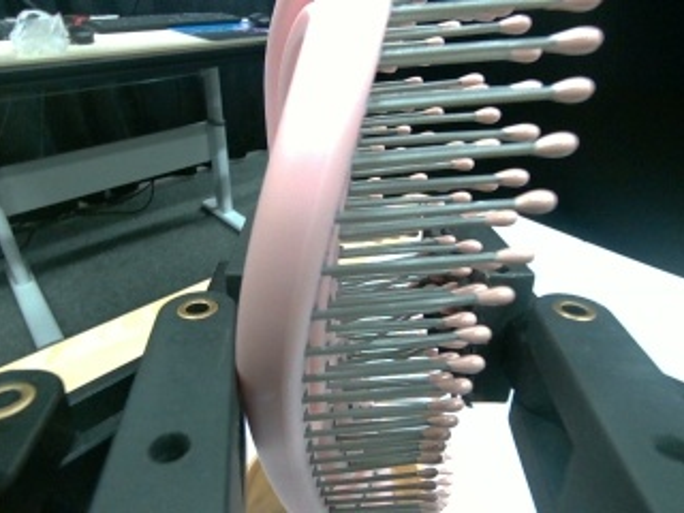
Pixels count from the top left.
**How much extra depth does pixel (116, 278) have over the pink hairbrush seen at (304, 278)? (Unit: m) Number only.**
1.48

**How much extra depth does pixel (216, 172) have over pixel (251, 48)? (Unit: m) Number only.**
0.66

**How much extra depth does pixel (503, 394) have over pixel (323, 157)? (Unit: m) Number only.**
0.03

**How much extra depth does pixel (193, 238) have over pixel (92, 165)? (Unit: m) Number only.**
0.27

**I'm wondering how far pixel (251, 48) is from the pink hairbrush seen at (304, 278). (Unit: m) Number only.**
1.16

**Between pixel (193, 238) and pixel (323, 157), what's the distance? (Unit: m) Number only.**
1.80

